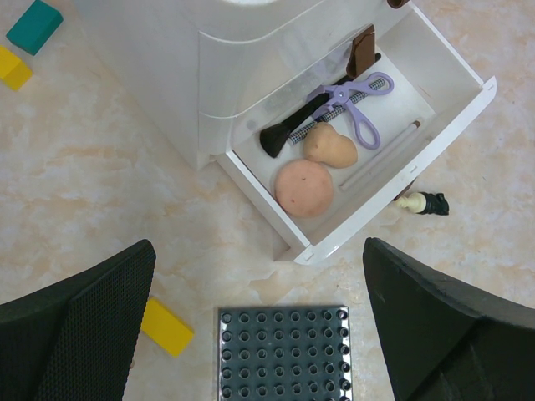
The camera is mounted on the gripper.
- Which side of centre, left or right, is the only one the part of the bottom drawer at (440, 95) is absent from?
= left
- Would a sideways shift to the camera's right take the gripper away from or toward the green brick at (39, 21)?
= away from
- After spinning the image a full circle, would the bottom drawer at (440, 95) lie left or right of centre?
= right
